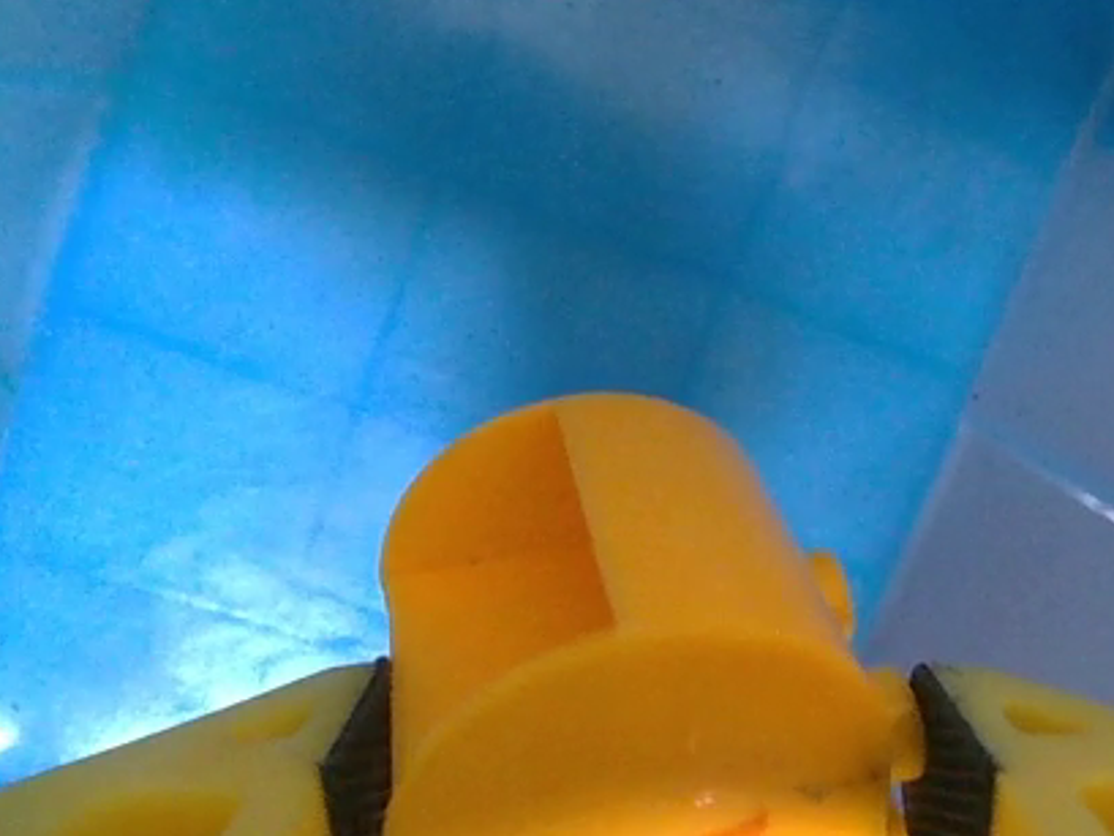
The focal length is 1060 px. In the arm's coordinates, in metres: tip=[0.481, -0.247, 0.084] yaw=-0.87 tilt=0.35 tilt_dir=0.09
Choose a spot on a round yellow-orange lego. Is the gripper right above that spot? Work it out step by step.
Round yellow-orange lego: pixel (630, 660)
Where the gripper would land: (658, 719)
Error right in the picture ~ -0.006 m
Error up in the picture ~ 0.015 m
Picture right, in the arm's axes = (cos(yaw), sin(yaw)) = (cos(-0.87), sin(-0.87)) = (0.645, -0.764)
Picture up, in the arm's axes = (-sin(yaw), cos(yaw)) = (0.764, 0.645)
Move = error right * picture right + error up * picture up = -0.006 * (0.645, -0.764) + 0.015 * (0.764, 0.645) = (0.008, 0.014) m
New position = tip + move = (0.481, -0.247) + (0.008, 0.014) = (0.489, -0.233) m
Length of the move = sqrt(0.008**2 + 0.014**2) = 0.016 m
Lined up (within 0.02 m)? 0.016 < 0.02, so yes
